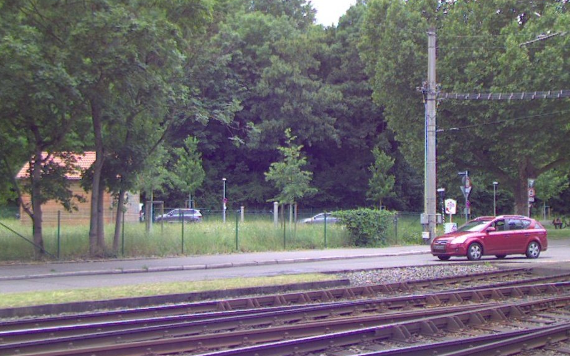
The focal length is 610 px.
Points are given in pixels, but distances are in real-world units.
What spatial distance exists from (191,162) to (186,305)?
149 feet

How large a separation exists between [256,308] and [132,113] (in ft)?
51.2

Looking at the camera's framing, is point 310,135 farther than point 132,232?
Yes

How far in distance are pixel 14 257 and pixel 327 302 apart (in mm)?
13226

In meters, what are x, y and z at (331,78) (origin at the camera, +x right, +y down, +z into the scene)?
(4.72, -9.86, 63.53)

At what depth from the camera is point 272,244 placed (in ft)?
85.0

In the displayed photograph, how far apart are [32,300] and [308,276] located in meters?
5.80

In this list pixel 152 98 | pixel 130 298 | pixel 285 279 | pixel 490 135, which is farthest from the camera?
pixel 490 135

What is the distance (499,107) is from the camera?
37682mm

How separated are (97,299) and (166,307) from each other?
1.14 m

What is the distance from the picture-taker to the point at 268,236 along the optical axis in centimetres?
2674

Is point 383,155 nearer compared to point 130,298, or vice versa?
point 130,298

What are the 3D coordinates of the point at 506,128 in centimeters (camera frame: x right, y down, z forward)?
(1403, -298, 3937)

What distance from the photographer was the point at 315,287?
11.6 m

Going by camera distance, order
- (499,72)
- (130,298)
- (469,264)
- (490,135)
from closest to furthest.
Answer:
(130,298) → (469,264) → (499,72) → (490,135)

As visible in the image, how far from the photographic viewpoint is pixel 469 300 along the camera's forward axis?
991 centimetres

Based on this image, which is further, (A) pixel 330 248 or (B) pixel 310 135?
(B) pixel 310 135

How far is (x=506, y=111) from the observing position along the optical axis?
38.2 meters

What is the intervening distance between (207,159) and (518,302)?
50.5m

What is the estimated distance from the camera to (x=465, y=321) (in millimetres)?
8968

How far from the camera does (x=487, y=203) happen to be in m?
66.9

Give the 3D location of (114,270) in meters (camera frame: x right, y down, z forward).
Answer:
(-4.69, 2.44, 16.62)

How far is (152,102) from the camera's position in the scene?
20.8m
